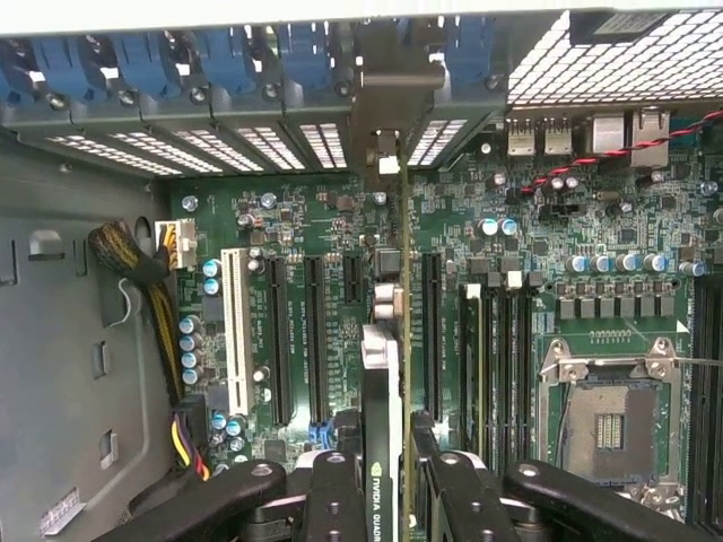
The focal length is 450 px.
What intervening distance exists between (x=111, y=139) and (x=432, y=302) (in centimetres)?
16.0

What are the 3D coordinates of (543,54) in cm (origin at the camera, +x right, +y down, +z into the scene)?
(5.8, -7.0, 13.8)

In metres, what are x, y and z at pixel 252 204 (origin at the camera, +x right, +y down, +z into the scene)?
(-0.057, -0.038, 0.235)

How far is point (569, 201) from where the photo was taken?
23.0cm

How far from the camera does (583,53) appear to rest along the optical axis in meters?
0.138

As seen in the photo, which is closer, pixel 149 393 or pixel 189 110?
pixel 189 110

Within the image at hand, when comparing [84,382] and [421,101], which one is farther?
[84,382]

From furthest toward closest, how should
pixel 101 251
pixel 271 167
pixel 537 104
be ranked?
pixel 271 167 → pixel 537 104 → pixel 101 251

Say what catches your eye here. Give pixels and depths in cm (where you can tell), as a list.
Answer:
- CPU socket [610, 418]: 23.9 cm
- blue latches [226, 62]: 10.9 cm
- gpu [392, 360]
- green motherboard [305, 226]: 23.5 cm

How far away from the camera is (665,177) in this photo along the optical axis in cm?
22.8

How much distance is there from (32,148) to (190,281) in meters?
0.104

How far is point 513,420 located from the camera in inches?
9.41

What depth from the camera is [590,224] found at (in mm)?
232

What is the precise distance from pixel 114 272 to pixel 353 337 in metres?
0.118

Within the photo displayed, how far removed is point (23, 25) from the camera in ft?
0.272

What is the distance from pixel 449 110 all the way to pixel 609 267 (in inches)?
6.10

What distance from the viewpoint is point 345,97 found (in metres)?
0.123

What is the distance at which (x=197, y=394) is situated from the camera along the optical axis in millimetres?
241
